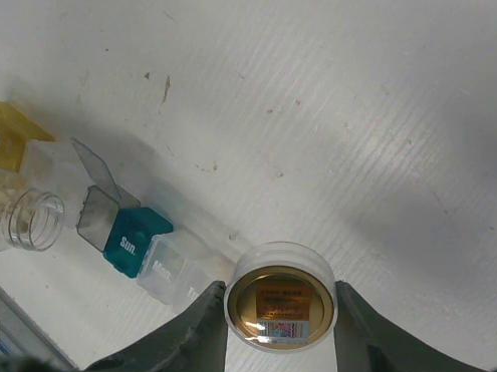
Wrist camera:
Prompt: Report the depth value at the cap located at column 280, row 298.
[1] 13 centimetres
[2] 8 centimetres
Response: 1

